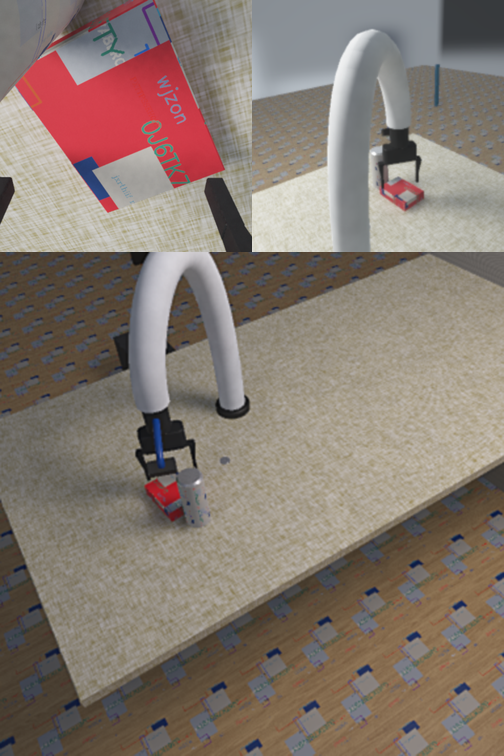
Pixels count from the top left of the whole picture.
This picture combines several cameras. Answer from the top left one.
- Would the box located at (122,107) be more than 66 mm from the camera in this shot?
- yes
- Pixel (123,43) is how far from the camera? Tell me briefly.
- 138 mm from the camera.
- For this image, determine the depth of pixel (161,159). Tell me briefly.
- About 172 mm.
- How far apart, point to point, are the box located at (122,107) and pixel (246,83)? Tell me briefly.
- Roughly 82 mm.
- Camera-wise, pixel (20,211) or pixel (110,146), which is closer? Answer in a sentence.
- It's pixel (110,146).
- What's the camera's distance to pixel (99,14)? Answer in a sentence.
- That's 159 mm.
- Based on this photo, what's the distance between pixel (99,14) and pixel (143,202)? Tell me briefly.
- Estimated: 143 mm.
- Which is nearer to the camera, would you say: pixel (246,83) or pixel (143,202)? Answer in a sentence.
- That's pixel (246,83).
